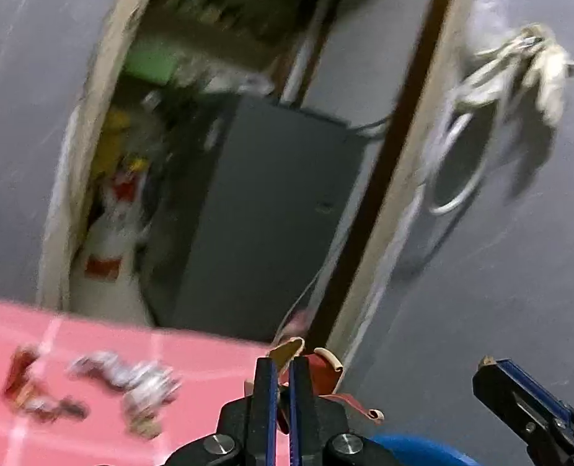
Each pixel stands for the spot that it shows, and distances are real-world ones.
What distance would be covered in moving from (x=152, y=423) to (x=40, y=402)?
88mm

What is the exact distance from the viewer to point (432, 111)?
847mm

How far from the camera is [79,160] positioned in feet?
1.877

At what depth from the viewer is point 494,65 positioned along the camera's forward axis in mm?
701

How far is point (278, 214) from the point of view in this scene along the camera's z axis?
3.857ft

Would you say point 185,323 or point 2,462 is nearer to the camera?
point 2,462

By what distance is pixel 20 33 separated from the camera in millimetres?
440

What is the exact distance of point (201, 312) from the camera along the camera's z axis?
3.802ft

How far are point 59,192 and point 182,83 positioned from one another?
4.042 ft

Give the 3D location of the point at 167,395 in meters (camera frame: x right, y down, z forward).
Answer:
(-0.098, 0.131, 0.280)

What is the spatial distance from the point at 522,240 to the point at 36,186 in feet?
3.115

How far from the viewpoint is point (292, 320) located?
129.3cm

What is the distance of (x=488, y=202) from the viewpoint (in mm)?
809

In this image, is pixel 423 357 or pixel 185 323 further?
pixel 185 323

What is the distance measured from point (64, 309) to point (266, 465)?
719 mm

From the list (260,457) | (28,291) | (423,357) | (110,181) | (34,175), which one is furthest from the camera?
(110,181)

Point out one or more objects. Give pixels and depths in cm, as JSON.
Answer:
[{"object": "grey cabinet", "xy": [263, 220], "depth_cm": 115.7}, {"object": "crumpled white wrapper", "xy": [136, 381], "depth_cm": 25.9}, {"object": "red wrapper", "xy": [23, 381], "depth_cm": 21.3}]

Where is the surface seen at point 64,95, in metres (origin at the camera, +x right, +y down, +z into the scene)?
(-0.356, -0.234, 0.515)
